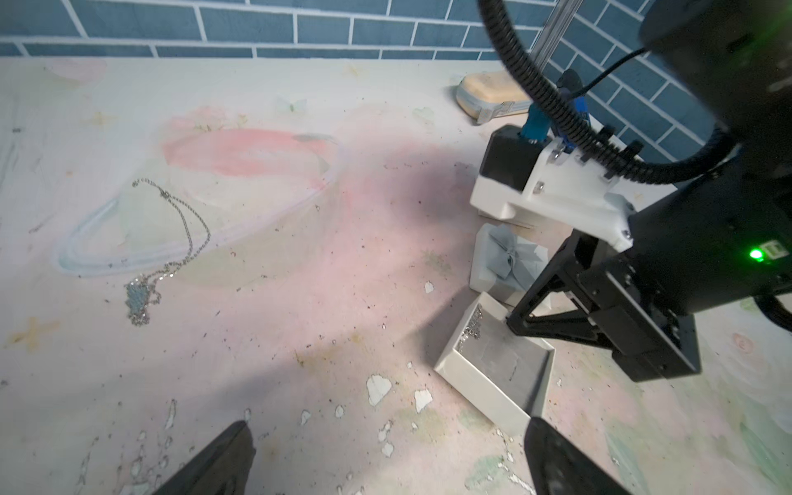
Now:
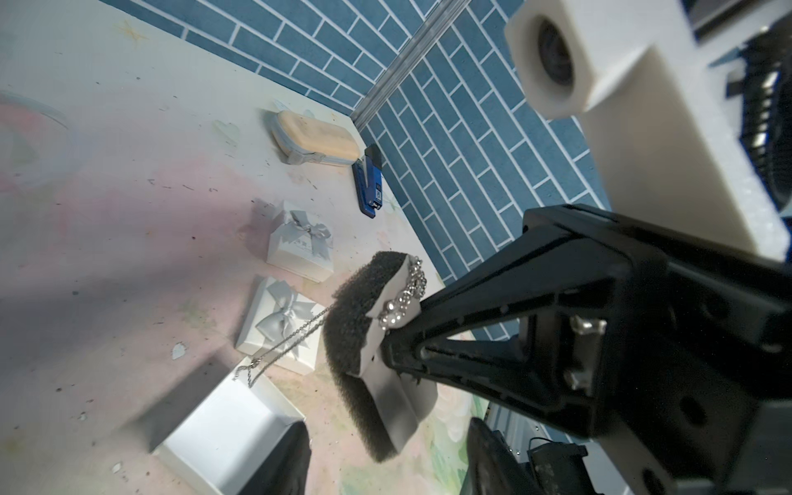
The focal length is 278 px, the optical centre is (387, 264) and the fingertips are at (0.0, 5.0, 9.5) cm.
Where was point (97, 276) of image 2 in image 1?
[371, 235]
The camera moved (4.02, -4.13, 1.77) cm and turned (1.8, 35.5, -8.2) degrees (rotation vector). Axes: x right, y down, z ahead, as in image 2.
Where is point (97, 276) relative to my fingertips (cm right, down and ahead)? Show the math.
In image 1: (371, 235)
Lens distortion: small
Corrected for the turn = (371, 235) rotated by (-1.8, -35.5, 8.2) degrees = (170, 220)
Parallax in x = 170 - 97 = 73 px
Pixels from centre = 170 - 387 = -217 px
Depth = (focal length * move right - pixels from centre * move ahead) / parallax = (278 * 4.02 - (-217) * 1.77) / 73 = (1117.56 - (-384.09)) / 73 = 1501.65 / 73 = 20.6 cm
Right of the camera: about -21.5 cm
Down from the camera: about 0.7 cm
Offset = (right, down, depth) - fingertips = (-21.5, 0.7, 20.6) - (0.0, 5.0, 9.5) = (-21.5, -4.3, 11.1) cm
If I closed now, would that point be between the fingertips? no
